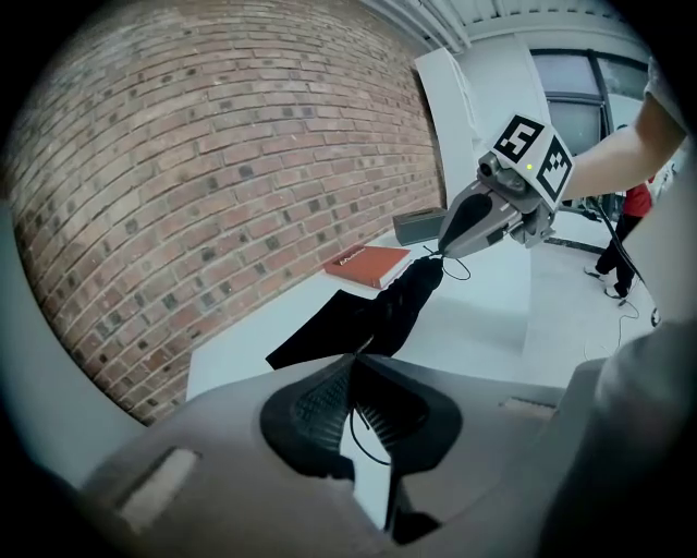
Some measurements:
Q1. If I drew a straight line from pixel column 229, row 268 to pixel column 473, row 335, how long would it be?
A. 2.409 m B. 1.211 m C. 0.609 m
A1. C

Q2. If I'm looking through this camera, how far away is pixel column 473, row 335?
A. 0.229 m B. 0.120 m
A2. A

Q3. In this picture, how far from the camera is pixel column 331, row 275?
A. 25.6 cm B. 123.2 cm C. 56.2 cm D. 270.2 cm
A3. C

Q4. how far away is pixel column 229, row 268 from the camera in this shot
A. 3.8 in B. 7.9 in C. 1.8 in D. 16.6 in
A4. D

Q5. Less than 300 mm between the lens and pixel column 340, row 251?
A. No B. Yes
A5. A

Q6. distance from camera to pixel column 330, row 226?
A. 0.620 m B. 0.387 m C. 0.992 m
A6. A

